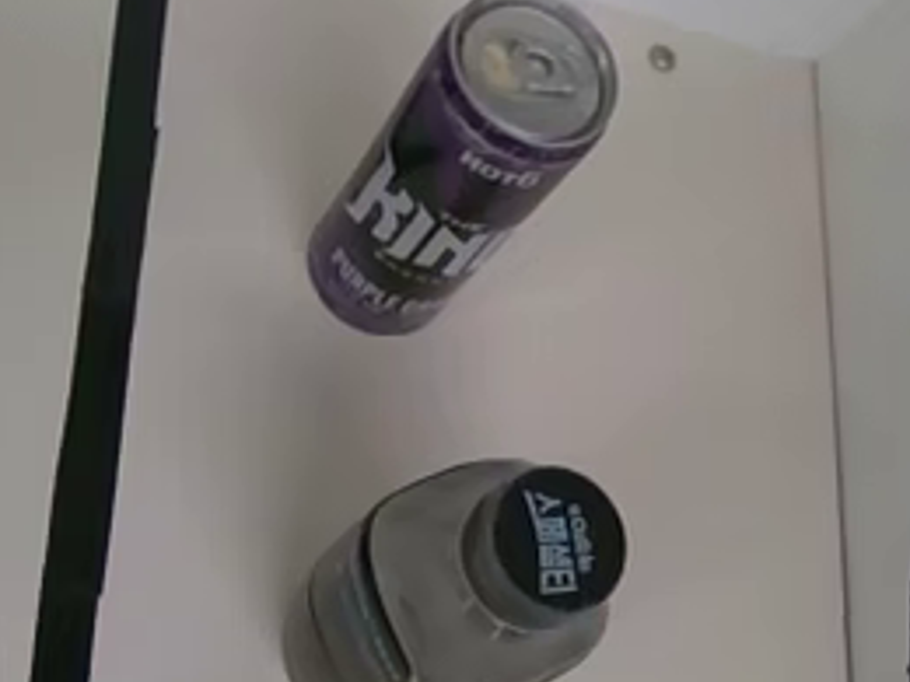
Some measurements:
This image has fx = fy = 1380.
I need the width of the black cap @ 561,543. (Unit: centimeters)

3.6 cm

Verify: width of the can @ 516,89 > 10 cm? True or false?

False

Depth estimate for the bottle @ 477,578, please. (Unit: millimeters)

Somewhere near 351 mm.

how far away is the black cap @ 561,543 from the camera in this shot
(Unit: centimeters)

That's 35.0 cm.

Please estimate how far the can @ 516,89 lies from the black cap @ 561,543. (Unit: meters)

I'd say 0.141 m.

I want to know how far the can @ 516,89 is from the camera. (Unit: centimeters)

The camera is 40.4 cm from the can @ 516,89.

